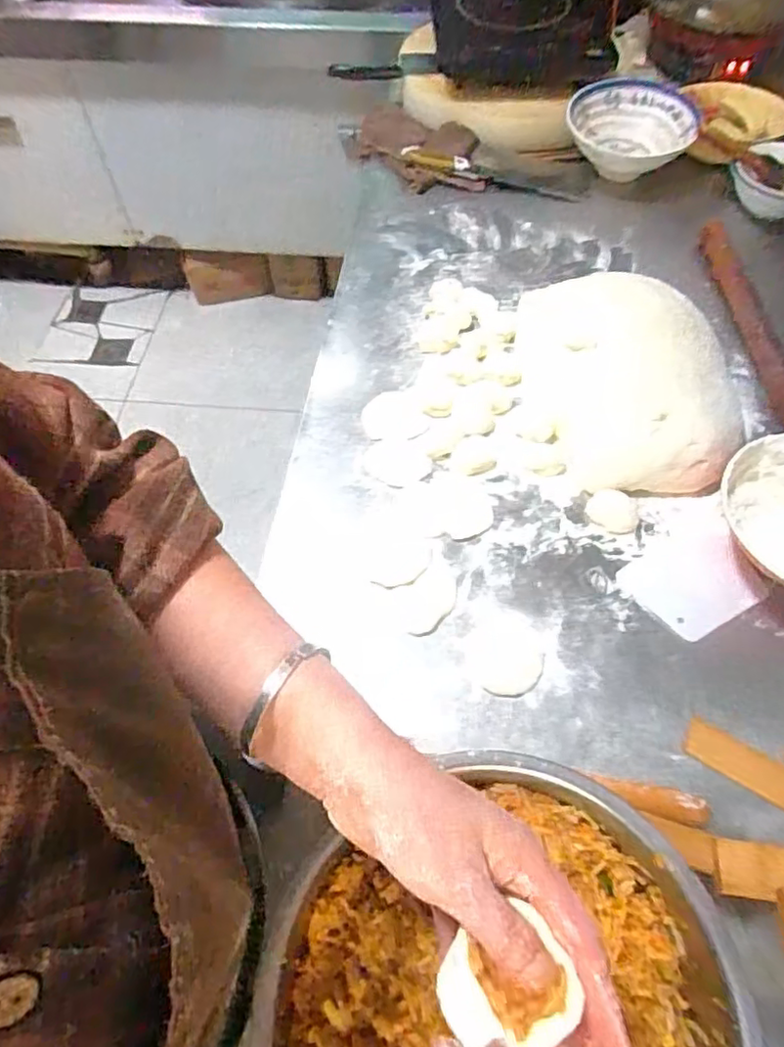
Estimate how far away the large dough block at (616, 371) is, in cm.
70.6
